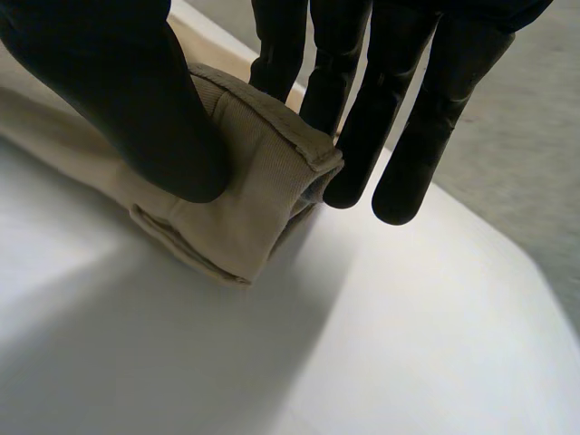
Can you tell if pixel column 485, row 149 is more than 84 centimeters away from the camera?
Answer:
no
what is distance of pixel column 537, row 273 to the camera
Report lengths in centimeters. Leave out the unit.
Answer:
54.4
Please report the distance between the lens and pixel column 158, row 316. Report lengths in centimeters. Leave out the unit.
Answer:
14.1
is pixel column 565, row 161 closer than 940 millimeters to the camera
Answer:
yes
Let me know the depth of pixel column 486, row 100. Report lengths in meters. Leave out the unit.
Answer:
0.546
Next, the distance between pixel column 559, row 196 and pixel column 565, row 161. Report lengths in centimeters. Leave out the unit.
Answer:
5.5
